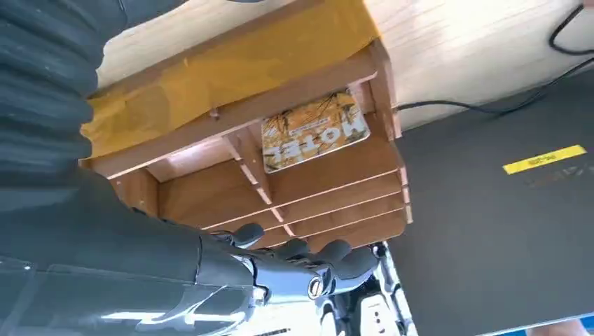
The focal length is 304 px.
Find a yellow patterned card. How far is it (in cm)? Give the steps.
Pixel: (316, 130)
Edges: (262, 148), (362, 111)
Apparent size = sqrt((362 - 262)^2 + (148 - 111)^2) = 107 px
True size: about 5.6 cm
Distance = focal length * true size / apparent size = 304 * 5.6 / 107 = 15.9 cm
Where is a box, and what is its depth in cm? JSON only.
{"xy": [231, 105], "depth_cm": 18.4}
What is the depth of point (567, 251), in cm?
26.3
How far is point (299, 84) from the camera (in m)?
0.174
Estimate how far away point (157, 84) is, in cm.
20.5
